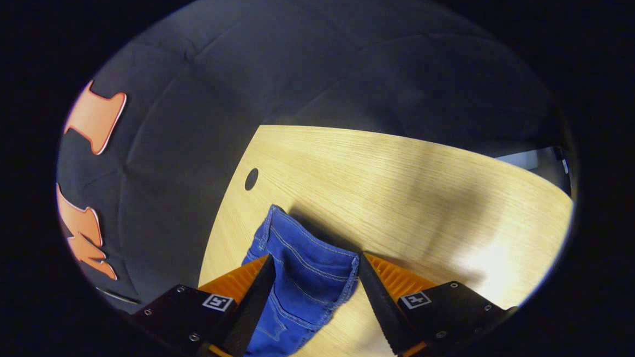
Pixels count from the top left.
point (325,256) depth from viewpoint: 124 mm
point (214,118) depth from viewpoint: 386 mm
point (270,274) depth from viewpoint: 120 mm
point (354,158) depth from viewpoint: 185 mm
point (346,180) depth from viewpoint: 183 mm
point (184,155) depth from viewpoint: 360 mm
